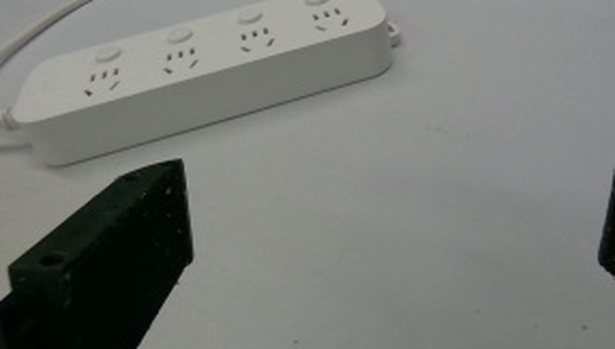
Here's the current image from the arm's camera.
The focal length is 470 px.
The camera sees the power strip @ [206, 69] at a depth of 0.241 m.
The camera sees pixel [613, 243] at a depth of 0.087 m.
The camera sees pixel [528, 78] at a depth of 0.235 m.
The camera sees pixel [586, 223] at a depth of 0.169 m.
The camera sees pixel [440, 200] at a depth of 0.192 m.
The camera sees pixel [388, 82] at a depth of 0.256 m.
